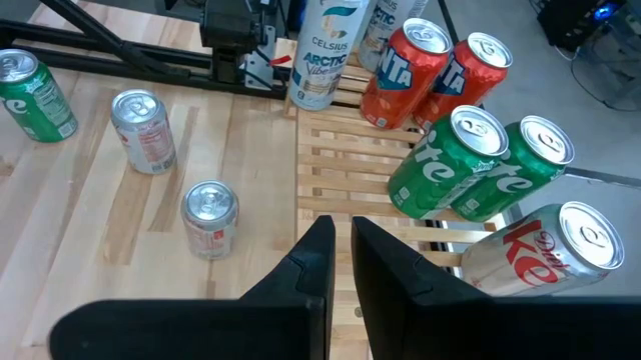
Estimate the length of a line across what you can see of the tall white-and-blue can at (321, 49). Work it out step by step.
True size ≈ 5.6 cm
Endpoints: (297, 41), (347, 58)
Size in pixels = √((347 - 297)² + (58 - 41)²) = 53 px
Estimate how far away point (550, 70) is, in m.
2.633
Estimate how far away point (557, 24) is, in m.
2.765
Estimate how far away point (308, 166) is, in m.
0.363
